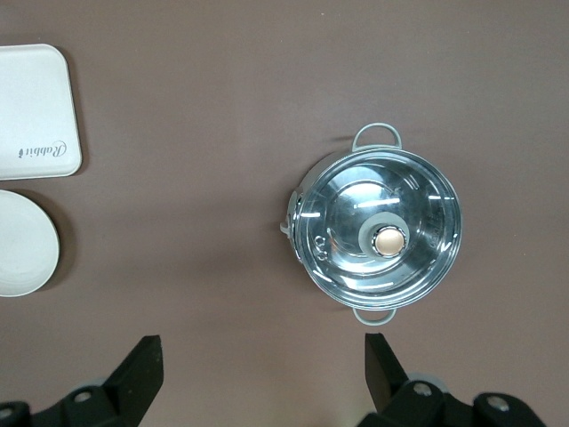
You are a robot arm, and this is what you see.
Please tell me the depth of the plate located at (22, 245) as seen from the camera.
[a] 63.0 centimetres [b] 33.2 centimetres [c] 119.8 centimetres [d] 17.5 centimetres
a
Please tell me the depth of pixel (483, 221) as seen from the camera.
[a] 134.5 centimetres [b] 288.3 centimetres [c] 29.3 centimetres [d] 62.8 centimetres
d
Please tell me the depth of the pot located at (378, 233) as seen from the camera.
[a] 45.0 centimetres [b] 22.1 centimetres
a
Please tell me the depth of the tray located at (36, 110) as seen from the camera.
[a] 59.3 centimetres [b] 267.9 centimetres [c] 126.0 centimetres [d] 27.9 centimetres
a
